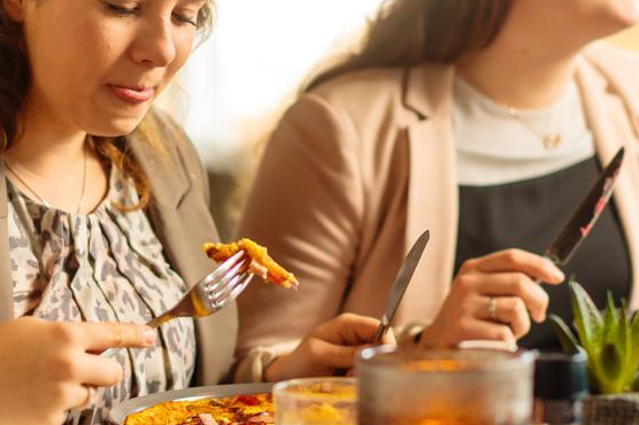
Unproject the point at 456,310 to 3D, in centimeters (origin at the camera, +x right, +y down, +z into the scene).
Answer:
(12, 9, 137)

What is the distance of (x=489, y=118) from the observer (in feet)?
7.41

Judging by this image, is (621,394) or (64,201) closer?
(621,394)

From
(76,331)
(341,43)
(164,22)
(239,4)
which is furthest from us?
(239,4)

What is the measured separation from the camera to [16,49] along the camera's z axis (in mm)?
1617

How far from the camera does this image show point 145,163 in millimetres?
1781

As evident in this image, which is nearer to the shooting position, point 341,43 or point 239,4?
point 341,43

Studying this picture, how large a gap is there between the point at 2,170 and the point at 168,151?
0.34m

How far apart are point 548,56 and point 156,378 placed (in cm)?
88

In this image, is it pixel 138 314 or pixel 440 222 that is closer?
pixel 138 314

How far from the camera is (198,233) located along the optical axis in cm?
180

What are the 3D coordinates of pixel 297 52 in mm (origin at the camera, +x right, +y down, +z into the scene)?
(-101, -723, 6865)

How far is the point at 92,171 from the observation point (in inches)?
68.0

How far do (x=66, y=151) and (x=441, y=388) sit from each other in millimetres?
798

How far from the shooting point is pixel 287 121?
7.26ft

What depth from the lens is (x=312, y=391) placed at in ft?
3.68

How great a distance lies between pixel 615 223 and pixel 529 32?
305 millimetres

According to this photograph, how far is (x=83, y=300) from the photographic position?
1.58 m

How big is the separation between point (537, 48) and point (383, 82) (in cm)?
23

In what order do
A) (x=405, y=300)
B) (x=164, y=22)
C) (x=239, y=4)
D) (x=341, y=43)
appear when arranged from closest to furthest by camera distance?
(x=164, y=22) < (x=405, y=300) < (x=341, y=43) < (x=239, y=4)

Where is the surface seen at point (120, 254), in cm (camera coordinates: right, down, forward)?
(-22, 5, 168)

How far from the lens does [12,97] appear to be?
1.58 meters

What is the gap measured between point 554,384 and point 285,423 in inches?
7.6
